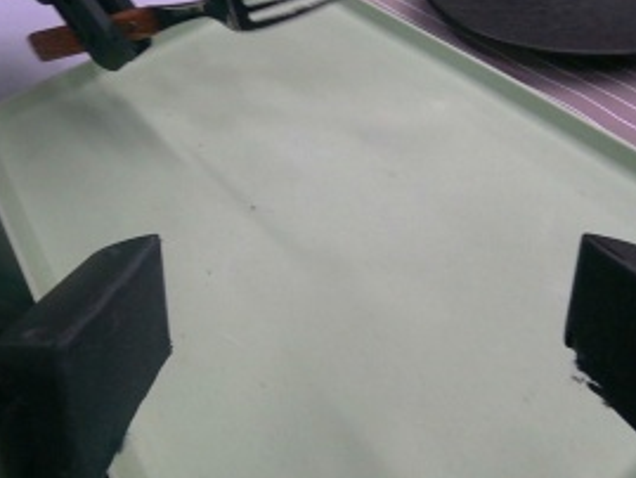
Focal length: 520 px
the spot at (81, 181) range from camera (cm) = 29.4
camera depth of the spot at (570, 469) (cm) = 17.6
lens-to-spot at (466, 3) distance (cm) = 33.4
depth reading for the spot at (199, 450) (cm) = 19.5
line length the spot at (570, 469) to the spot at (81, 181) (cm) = 27.6
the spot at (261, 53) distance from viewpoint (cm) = 35.0
